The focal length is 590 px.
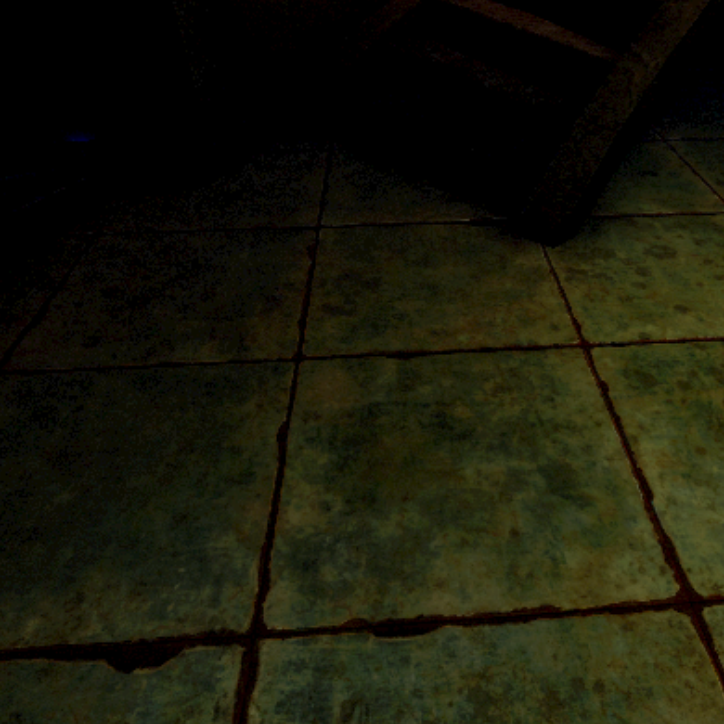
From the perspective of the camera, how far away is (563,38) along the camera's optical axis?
3423mm

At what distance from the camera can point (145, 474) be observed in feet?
6.41

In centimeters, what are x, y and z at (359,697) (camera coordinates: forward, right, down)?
(132, 0, 78)

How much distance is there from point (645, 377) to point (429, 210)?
64.8 inches

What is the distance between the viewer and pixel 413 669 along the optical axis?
53.1 inches

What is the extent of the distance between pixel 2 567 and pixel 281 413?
89 centimetres

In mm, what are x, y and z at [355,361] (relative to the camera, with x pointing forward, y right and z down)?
(2319, -12, 9)

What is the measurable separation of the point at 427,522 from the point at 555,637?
0.48 meters

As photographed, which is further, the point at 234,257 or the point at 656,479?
the point at 234,257

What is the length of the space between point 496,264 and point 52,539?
2.07 m

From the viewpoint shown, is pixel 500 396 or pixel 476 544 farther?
pixel 500 396

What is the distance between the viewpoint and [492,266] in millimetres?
2804

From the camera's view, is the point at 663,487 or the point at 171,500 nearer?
the point at 663,487

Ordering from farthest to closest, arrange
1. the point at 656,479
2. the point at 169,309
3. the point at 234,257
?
the point at 234,257 > the point at 169,309 > the point at 656,479

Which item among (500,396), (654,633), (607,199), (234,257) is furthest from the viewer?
(607,199)

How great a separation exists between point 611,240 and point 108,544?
2554mm

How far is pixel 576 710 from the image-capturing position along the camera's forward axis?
122 centimetres

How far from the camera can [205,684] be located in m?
1.39

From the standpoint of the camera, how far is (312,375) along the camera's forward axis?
7.45ft

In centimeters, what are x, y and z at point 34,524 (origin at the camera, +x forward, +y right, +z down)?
(184, -94, 49)

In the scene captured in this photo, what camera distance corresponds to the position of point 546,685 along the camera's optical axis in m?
1.27

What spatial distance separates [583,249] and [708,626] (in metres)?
1.97

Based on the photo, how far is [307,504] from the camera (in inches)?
70.4
